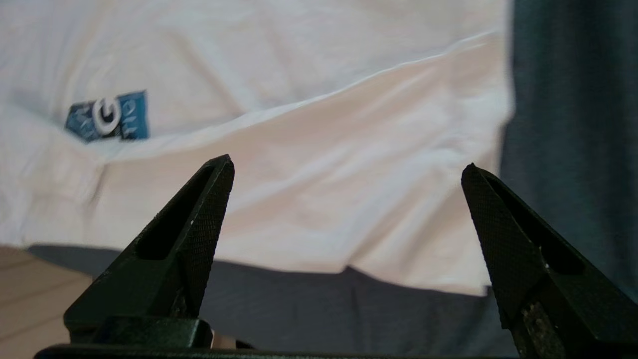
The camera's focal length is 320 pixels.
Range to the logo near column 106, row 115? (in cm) 37.5 centimetres.
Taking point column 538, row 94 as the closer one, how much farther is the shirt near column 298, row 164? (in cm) 7.5 centimetres.
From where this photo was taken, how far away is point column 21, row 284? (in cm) 118.9 centimetres.
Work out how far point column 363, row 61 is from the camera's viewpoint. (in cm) 25.5 centimetres.
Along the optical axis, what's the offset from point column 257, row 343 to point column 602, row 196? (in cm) -13.4 centimetres.
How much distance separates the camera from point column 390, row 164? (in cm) 24.6 centimetres.
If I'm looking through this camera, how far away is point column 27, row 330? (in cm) 122.0 centimetres.
